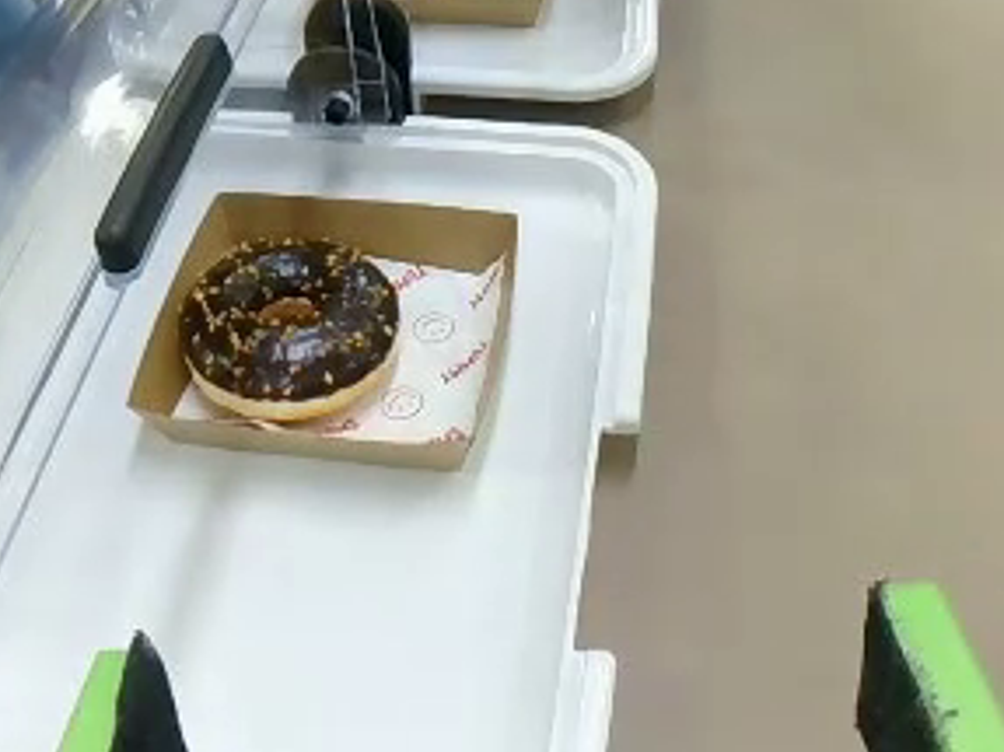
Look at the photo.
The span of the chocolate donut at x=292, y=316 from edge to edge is 9.3 cm.
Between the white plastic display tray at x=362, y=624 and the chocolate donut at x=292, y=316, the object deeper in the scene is the chocolate donut.
